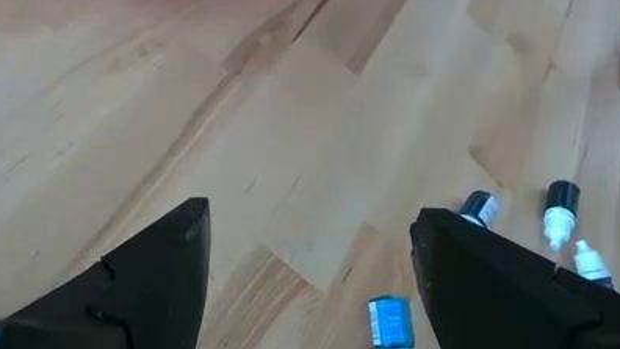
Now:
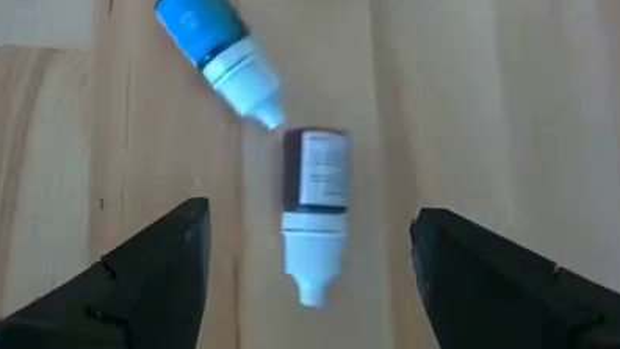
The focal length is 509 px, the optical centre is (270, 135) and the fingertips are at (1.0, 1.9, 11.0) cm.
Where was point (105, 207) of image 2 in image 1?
out of view
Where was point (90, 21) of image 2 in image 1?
[331, 280]
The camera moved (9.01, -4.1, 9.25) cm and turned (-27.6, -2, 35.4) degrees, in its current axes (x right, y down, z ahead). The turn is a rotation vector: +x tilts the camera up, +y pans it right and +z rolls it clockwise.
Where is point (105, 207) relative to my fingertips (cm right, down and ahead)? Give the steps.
Match in image 1: out of view, so can't triangulate
Depth by eye ≈ 14.1 cm
Right of the camera = (x − centre x) × depth ÷ focal length = (105 − 270) × 14.1 ÷ 509 = -4.6 cm
Down from the camera = (y − centre y) × depth ÷ focal length = (207 − 135) × 14.1 ÷ 509 = 2.0 cm
From the fingertips = (right, down, depth) − fingertips = (-4.6, 2.0, 14.1) − (1.0, 1.9, 11.0) = (-5.6, 0.1, 3.1) cm
Is that point where the fingertips would close? no
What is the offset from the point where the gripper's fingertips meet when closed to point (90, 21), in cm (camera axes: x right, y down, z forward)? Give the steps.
Match in image 1: (331, 280)
Lens distortion: small
Without the rotation = (331, 280) rotated by (27.6, 2, -35.4) degrees = (347, -23)
Parallax in x = 347 − 90 = 257 px
Pixels from centre = 347 − 270 = 77 px
Depth = (focal length × move right − pixels from centre × move ahead) ÷ parallax = (509 × 9.01 − 77 × 9.25) ÷ 257 = (4586.09 − 712.25) ÷ 257 = 3873.84 ÷ 257 = 15.1 cm
Right of the camera = (x − centre x) × depth ÷ focal length = (90 − 270) × 15.1 ÷ 509 = -5.3 cm
Down from the camera = (y − centre y) × depth ÷ focal length = (21 − 135) × 15.1 ÷ 509 = -3.4 cm
From the fingertips = (right, down, depth) − fingertips = (-5.3, -3.4, 15.1) − (1.0, 1.9, 11.0) = (-6.3, -5.3, 4.1) cm
Is that point where the fingertips would close? no
